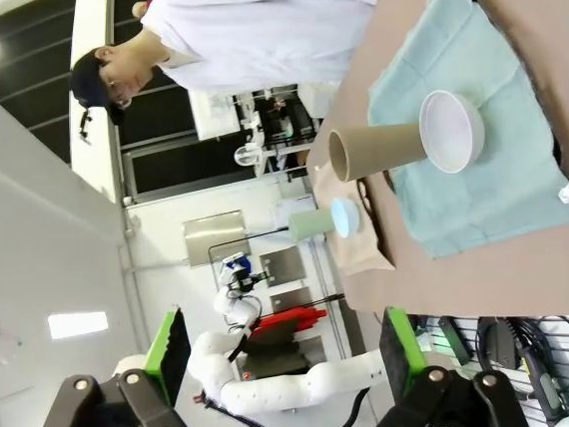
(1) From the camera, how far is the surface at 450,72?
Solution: approximately 488 mm
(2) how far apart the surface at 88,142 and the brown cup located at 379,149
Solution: approximately 4127 mm
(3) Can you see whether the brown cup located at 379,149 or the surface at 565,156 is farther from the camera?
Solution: the brown cup located at 379,149
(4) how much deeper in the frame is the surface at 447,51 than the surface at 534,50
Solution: approximately 148 mm
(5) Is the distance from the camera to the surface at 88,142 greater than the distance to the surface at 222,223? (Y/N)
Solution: N
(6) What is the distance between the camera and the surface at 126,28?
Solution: approximately 4151 mm
